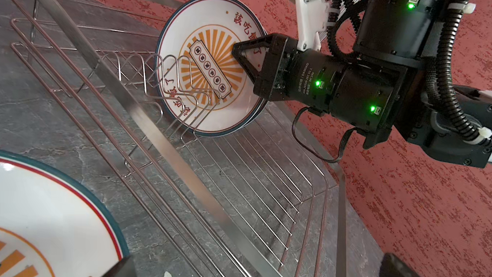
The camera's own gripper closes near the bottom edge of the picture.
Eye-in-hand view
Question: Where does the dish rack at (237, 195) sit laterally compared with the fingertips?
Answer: The lateral move that lines the hand up with the dish rack at (237, 195) is 2.8 centimeters left.

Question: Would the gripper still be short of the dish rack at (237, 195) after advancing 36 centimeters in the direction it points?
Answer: no

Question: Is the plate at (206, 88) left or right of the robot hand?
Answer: To reach the plate at (206, 88), the hand has to go left.

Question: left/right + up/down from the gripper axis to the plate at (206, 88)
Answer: To line the gripper up with the plate at (206, 88) in its own frame, it should move 7.4 centimeters left and 2.9 centimeters down.

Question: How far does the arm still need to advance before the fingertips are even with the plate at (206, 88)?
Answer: Measured along the approach axis, the fingertips are short of the plate at (206, 88) by 30.0 centimeters.

